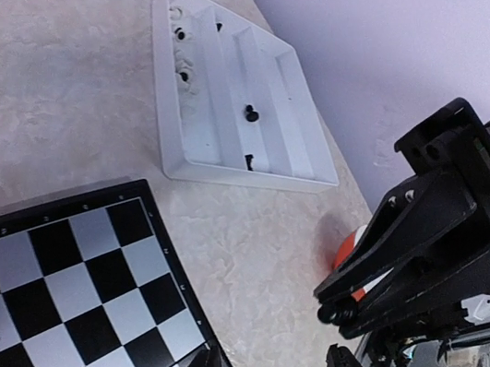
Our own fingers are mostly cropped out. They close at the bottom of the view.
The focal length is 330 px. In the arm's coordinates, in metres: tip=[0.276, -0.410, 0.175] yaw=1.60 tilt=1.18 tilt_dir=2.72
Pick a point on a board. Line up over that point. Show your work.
Board: at (90, 324)
Spot straight below the gripper: (111, 358)
Error right in the image ≈ -0.017 m
Error up in the image ≈ 0.021 m
Image right, in the arm's axes = (cos(yaw), sin(yaw)) = (cos(1.60), sin(1.60)) = (-0.029, 1.000)
Image up, in the arm's axes = (-sin(yaw), cos(yaw)) = (-1.000, -0.029)
Move = error right * image right + error up * image up = -0.017 * (-0.029, 1.000) + 0.021 * (-1.000, -0.029) = (-0.021, -0.018) m
Goal = tip + move = (0.276, -0.410) + (-0.021, -0.018) = (0.255, -0.428) m
Length of the move = sqrt((-0.021)^2 + (-0.018)^2) = 0.028 m
Lined up to begin with (within 0.02 m)? 0.028 >= 0.02, so no
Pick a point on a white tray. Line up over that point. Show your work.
White tray: at (236, 65)
Spot straight below the gripper: (111, 358)
Error right in the image ≈ 0.095 m
Error up in the image ≈ 0.385 m
Image right, in the arm's axes = (cos(yaw), sin(yaw)) = (cos(1.60), sin(1.60)) = (-0.029, 1.000)
Image up, in the arm's axes = (-sin(yaw), cos(yaw)) = (-1.000, -0.029)
Move = error right * image right + error up * image up = 0.095 * (-0.029, 1.000) + 0.385 * (-1.000, -0.029) = (-0.388, 0.084) m
Goal = tip + move = (0.276, -0.410) + (-0.388, 0.084) = (-0.112, -0.326) m
Length of the move = sqrt((-0.388)^2 + 0.084^2) = 0.397 m
Lined up to begin with (within 0.02 m)? 0.397 >= 0.02, so no
